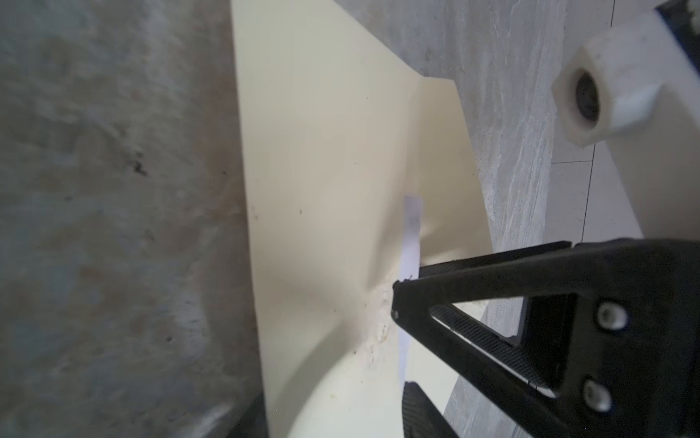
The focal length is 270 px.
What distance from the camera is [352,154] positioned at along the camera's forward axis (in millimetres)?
104

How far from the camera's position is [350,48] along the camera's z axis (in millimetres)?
103

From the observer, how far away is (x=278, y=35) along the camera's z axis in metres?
0.08

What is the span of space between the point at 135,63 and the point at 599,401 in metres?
0.14

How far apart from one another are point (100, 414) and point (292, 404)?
56mm

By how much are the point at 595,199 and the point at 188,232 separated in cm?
58.8

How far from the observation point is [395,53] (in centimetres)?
12.8

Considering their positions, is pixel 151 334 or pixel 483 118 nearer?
pixel 151 334

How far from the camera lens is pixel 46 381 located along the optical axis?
0.05m

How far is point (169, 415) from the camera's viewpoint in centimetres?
6.8

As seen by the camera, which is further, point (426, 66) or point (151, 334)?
point (426, 66)

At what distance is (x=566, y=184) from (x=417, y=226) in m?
0.47

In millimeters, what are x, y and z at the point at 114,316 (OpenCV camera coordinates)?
(-56, 22, 60)

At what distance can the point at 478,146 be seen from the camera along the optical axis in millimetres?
213

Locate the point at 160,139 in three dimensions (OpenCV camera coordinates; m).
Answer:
(-0.047, -0.018, 0.066)

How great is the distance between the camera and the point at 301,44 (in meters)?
0.08
